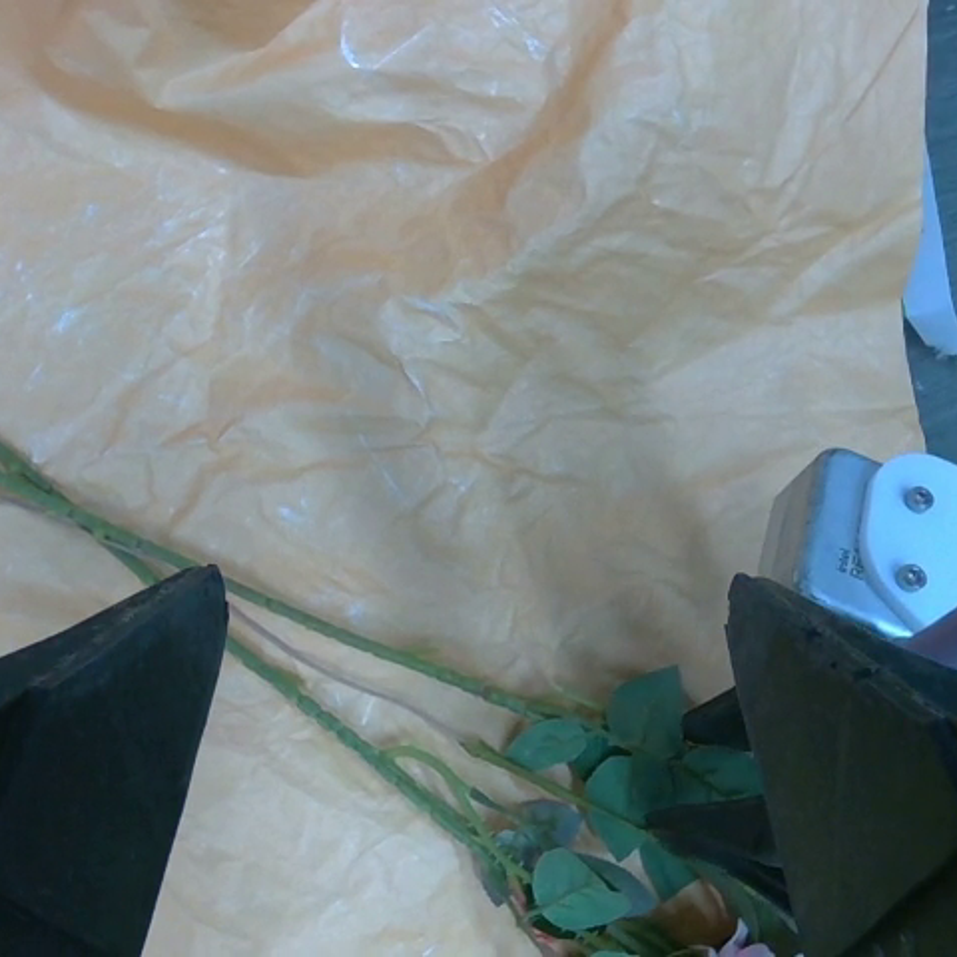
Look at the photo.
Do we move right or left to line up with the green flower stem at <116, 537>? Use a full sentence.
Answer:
To center on the green flower stem at <116, 537>, the arm must translate left.
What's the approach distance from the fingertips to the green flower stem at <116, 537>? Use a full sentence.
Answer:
Depth-wise, along the approach, the green flower stem at <116, 537> lies in front of the fingers by 10.1 centimetres.
